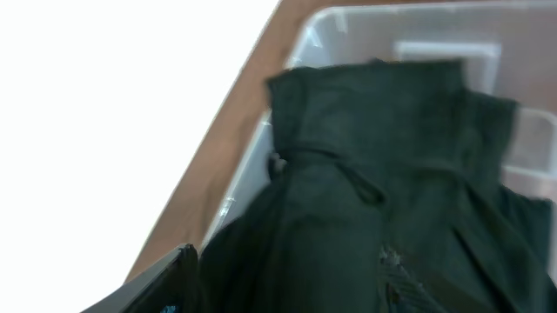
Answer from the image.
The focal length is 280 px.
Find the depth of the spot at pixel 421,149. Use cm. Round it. Approximately 23 centimeters.
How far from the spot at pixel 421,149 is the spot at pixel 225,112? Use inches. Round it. ~14 inches
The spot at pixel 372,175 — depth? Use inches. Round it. Maybe 9 inches.
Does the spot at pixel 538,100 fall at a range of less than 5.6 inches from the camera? no
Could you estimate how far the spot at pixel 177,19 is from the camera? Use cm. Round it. The camera is 40 centimeters from the spot at pixel 177,19.
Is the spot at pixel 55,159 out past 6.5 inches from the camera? yes
